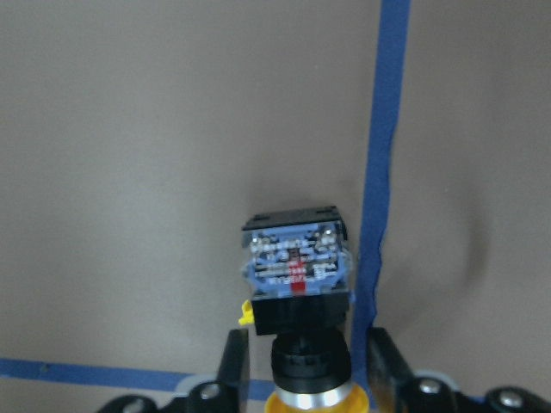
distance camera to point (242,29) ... 5.5 in
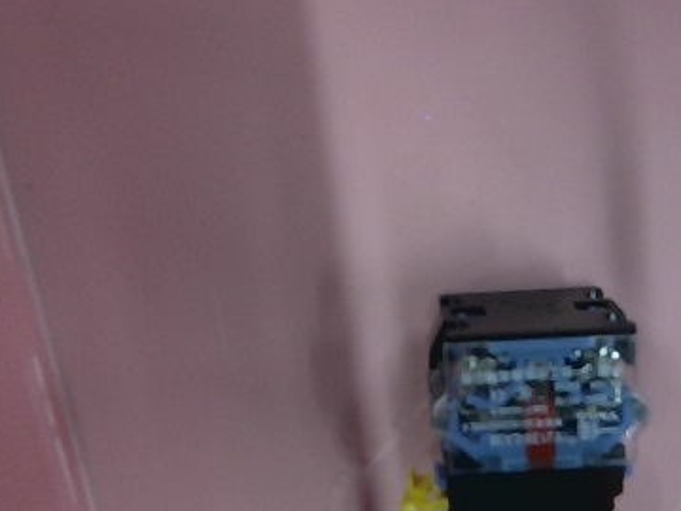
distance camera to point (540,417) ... 5.5 in
